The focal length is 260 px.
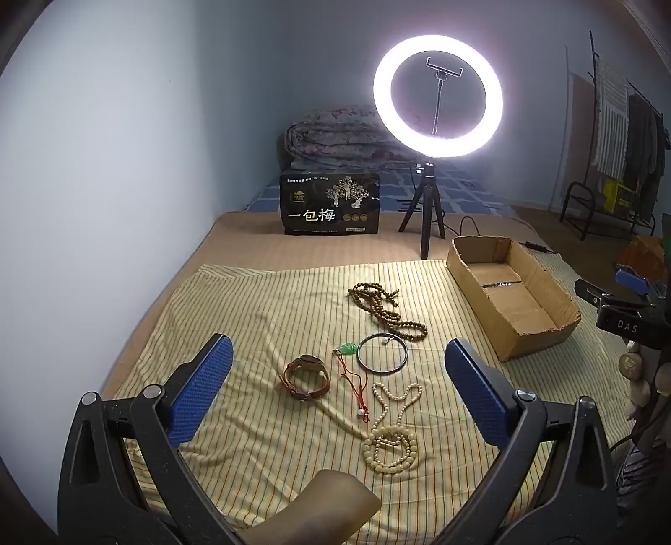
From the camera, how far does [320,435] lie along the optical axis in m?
0.248

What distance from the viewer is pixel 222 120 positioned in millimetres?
649

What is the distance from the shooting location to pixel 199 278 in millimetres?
479

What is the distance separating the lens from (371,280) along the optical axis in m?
0.476

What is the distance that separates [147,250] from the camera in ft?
1.376

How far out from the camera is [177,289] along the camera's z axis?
451 millimetres

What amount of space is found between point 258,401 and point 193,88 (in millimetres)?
707

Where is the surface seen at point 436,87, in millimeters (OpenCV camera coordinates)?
(671, -1188, 1339)

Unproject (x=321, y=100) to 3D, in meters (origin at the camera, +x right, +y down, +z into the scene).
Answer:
(-0.090, -1.047, 1.411)

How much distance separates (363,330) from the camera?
0.379m

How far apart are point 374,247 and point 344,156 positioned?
2.661 feet

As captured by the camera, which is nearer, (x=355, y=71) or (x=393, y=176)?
(x=393, y=176)

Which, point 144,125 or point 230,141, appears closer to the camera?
point 144,125

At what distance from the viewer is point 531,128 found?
1.389 m

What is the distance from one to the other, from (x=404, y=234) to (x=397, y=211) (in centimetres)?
17.9

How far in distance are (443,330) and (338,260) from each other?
0.259 meters

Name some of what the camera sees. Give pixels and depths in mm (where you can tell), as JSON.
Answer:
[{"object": "black bag", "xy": [330, 204], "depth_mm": 600}, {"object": "striped cloth", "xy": [235, 300], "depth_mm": 429}, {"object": "green pendant", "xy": [349, 348], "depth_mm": 350}, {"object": "brown-strapped watch", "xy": [306, 376], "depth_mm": 316}, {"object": "dark metal bangle", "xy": [381, 352]}, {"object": "open cardboard box", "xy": [513, 296], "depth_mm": 407}]

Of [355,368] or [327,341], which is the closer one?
[355,368]
